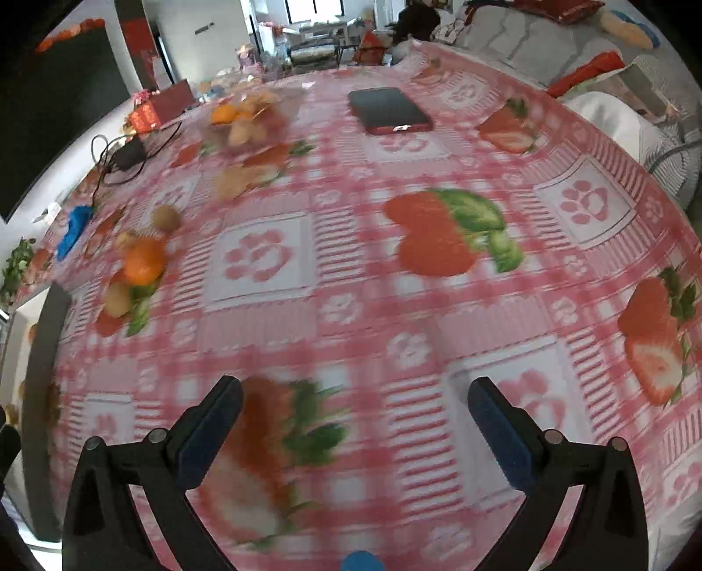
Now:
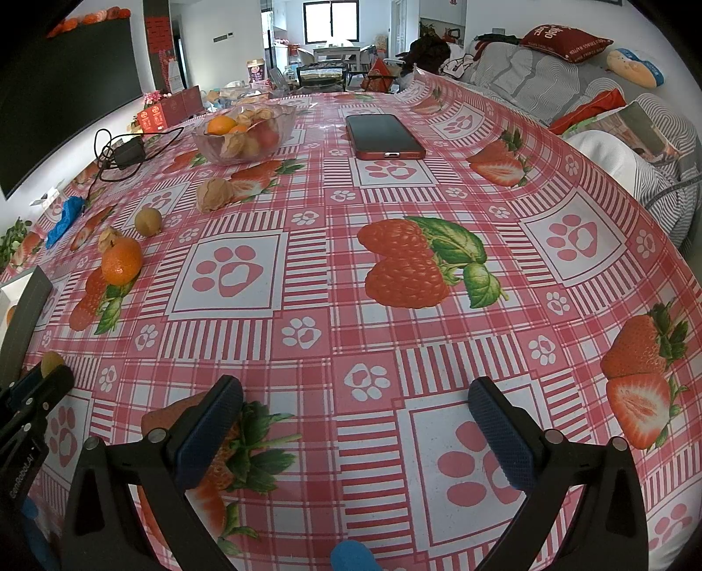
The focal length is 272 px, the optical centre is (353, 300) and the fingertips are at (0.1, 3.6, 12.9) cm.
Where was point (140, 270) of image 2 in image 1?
[165, 267]
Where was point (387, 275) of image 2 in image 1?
[415, 247]
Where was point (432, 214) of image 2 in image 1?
[450, 184]
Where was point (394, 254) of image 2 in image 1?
[419, 226]
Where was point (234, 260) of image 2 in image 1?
[263, 245]
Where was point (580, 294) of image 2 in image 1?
[595, 256]
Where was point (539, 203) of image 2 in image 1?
[550, 169]
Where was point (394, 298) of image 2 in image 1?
[425, 268]
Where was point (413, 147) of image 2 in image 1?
[421, 119]
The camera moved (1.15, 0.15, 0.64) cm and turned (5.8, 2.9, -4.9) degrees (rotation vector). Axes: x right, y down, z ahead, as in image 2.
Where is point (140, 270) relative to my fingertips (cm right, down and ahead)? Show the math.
Same point in image 1: (165, 267)
Lens distortion: too large to triangulate
Depth ≈ 16.1 cm
Right of the camera ≈ -16.4 cm
Down from the camera ≈ -2.3 cm
Offset = (right, down, depth) - fingertips = (-16.4, -2.3, 16.1) - (0.1, 3.6, 12.9) = (-16.5, -5.9, 3.2) cm
Between the fingers? no
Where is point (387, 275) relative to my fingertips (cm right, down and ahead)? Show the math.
Same point in image 1: (415, 247)
Lens distortion: too large to triangulate
Depth ≈ 15.2 cm
Right of the camera = (x - centre x) * depth / focal length = (387 - 353) * 15.2 / 272 = 1.9 cm
Down from the camera = (y - centre y) * depth / focal length = (275 - 300) * 15.2 / 272 = -1.4 cm
Offset = (right, down, depth) - fingertips = (1.9, -1.4, 15.2) - (0.1, 3.6, 12.9) = (1.8, -5.0, 2.3) cm
Between the fingers? no
